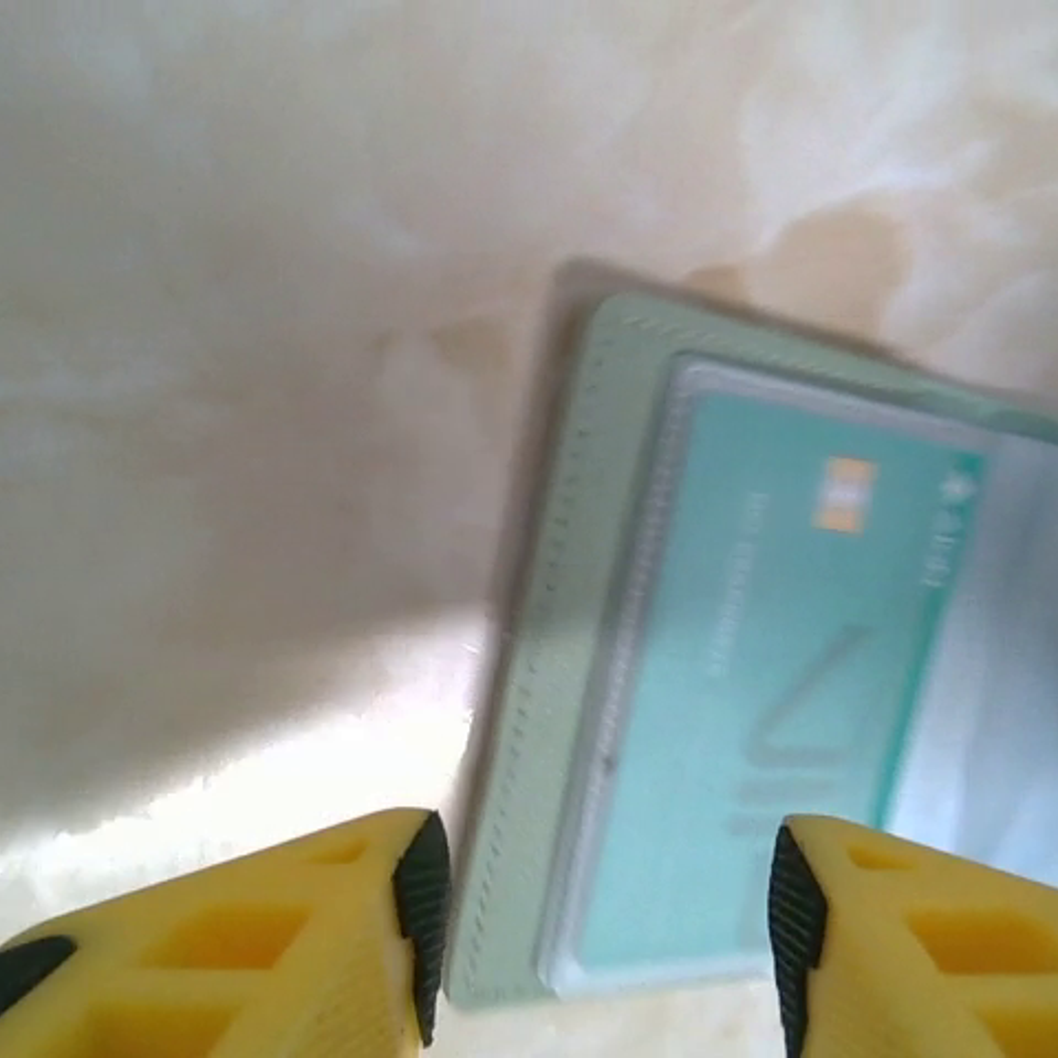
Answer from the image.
The real-world length of the teal card at x=805, y=541 comes to approximately nine centimetres.
